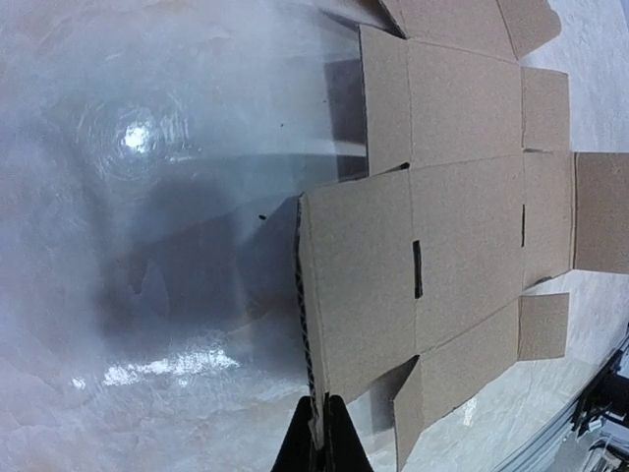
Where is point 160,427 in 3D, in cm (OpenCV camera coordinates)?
(-6.8, 8.3, 12.6)

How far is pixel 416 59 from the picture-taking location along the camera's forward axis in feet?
0.485

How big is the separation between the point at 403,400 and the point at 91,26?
223 millimetres

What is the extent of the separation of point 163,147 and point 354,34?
0.098m

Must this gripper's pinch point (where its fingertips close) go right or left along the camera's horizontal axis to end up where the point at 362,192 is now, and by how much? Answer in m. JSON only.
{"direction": "right", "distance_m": 0.018}

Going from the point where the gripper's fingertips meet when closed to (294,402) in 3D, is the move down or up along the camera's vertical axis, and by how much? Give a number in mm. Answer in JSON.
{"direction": "down", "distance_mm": 28}

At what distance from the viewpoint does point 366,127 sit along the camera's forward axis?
0.455 feet

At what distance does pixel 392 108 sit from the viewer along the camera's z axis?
144 millimetres

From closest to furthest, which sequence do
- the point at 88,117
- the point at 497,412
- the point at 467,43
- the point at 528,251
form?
1. the point at 88,117
2. the point at 467,43
3. the point at 528,251
4. the point at 497,412

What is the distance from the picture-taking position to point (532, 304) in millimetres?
218

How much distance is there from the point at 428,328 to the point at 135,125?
16.9 centimetres

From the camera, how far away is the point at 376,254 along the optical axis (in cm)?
15.3

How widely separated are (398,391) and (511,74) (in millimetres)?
203

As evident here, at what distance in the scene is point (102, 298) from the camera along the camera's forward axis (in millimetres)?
111

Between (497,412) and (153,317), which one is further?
(497,412)

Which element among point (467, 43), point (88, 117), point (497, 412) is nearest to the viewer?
point (88, 117)

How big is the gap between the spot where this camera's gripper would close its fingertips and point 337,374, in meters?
0.058

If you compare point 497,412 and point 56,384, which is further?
point 497,412

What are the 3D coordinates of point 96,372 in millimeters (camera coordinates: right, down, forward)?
(-87, 54, 112)

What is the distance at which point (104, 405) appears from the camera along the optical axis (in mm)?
114

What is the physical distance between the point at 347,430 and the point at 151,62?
13.4 centimetres

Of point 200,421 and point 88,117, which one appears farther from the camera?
point 200,421

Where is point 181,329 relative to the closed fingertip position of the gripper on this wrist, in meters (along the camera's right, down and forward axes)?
(-0.054, -0.014, 0.032)

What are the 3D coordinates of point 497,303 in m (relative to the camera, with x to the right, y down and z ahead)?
(0.119, 0.044, 0.203)

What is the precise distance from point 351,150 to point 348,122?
0.042 feet

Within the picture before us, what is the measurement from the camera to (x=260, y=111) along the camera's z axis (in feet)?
0.423

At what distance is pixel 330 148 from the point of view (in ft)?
0.471
